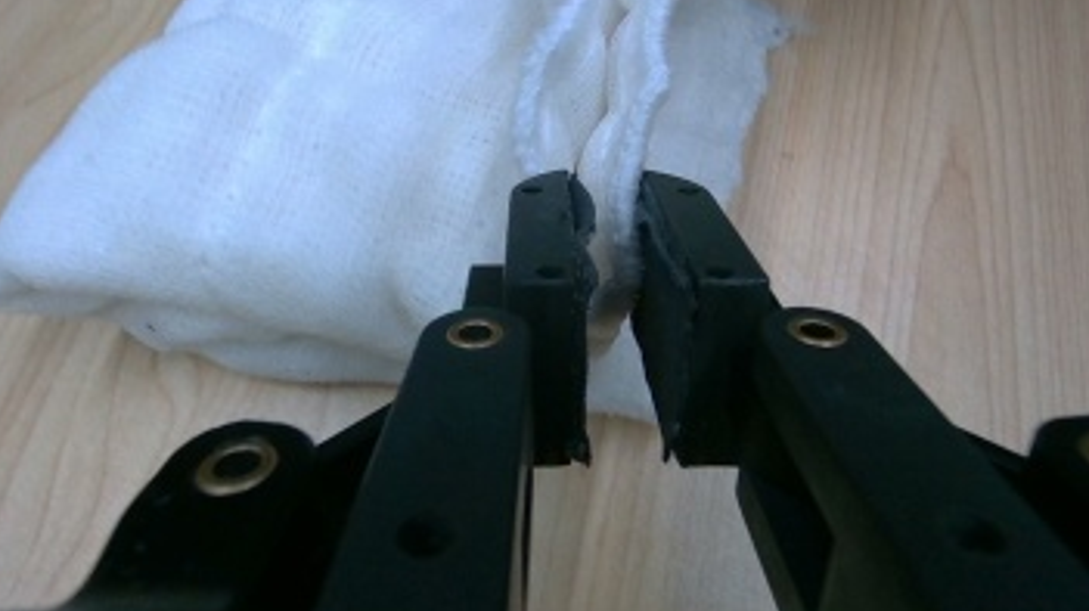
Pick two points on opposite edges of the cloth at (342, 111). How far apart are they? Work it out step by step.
Real size ≈ 13.2 cm
Endpoints: (96, 85), (741, 155)
Size in the image = √((741 − 96)² + (155 − 85)²) = 649 px
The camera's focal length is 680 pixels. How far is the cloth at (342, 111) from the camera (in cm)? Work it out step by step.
Depth = focal length × real size ÷ size in the image = 680 × 13.2 ÷ 649 = 13.8 cm
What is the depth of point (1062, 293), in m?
0.143
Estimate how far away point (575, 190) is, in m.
0.098
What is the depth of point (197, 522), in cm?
5.4
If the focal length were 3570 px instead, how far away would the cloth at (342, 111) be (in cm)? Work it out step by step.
Depth = focal length × real size ÷ size in the image = 3570 × 13.2 ÷ 649 = 72.6 cm
